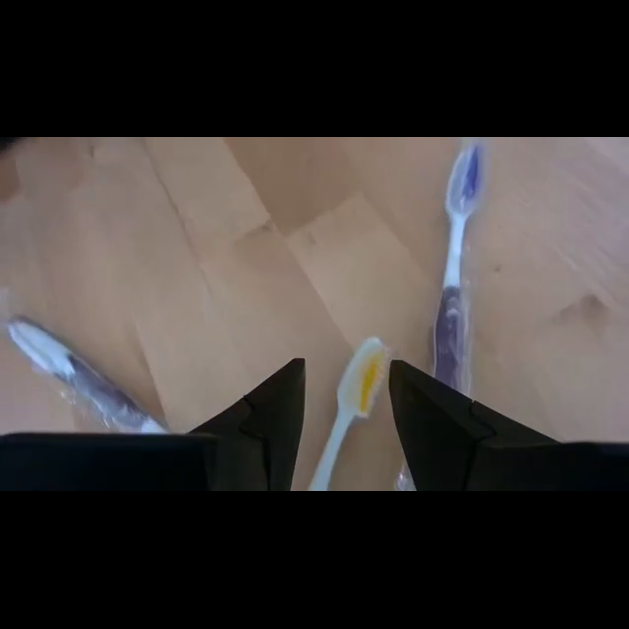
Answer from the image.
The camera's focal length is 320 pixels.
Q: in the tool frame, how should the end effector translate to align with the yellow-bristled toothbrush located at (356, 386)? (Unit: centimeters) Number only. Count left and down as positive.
(-1, +2)

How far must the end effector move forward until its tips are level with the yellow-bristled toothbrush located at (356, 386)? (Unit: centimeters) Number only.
2

